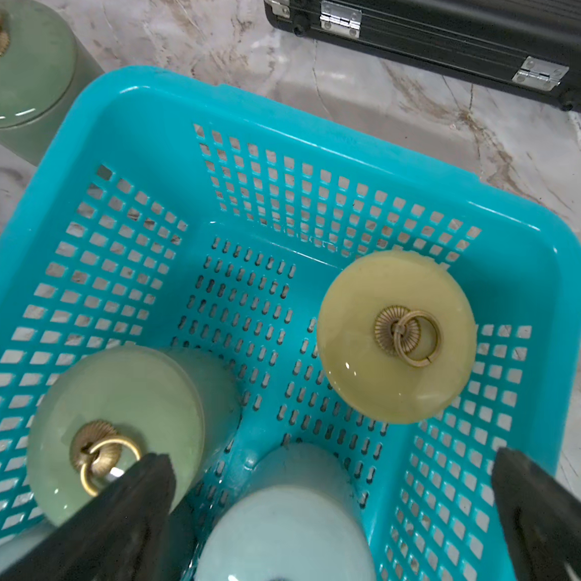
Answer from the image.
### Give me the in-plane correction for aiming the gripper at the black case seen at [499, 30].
11.7 cm right and 12.5 cm up.

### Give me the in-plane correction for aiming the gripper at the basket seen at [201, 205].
9.8 cm left and 1.9 cm up.

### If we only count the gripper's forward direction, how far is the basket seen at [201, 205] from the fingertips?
Approximately 17.8 cm.

